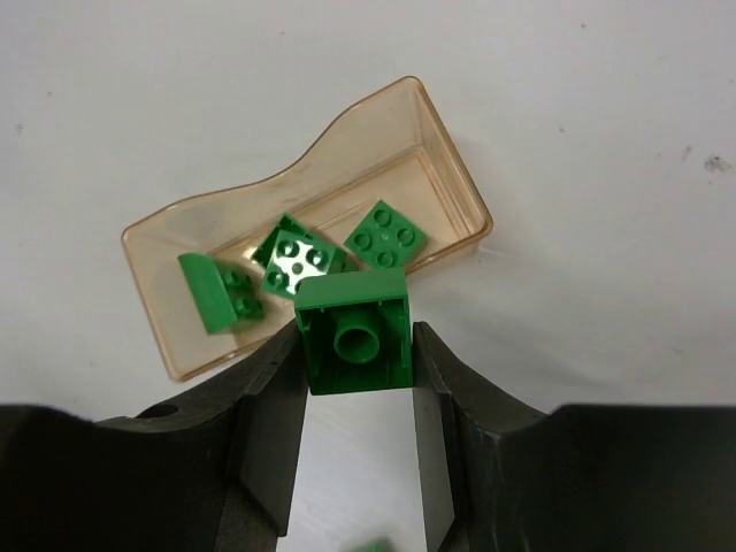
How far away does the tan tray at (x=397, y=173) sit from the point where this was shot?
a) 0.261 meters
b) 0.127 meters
a) 0.261 meters
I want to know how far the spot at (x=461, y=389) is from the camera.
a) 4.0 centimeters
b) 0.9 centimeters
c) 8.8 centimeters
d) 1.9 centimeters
c) 8.8 centimeters
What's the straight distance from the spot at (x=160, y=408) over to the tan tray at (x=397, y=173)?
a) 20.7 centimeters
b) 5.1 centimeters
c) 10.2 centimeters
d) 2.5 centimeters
a) 20.7 centimeters
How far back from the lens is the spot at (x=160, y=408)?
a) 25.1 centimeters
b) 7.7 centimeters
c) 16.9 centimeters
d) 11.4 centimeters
b) 7.7 centimeters
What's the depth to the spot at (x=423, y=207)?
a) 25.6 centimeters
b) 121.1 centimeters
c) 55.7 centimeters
a) 25.6 centimeters
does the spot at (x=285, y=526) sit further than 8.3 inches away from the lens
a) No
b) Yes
a) No
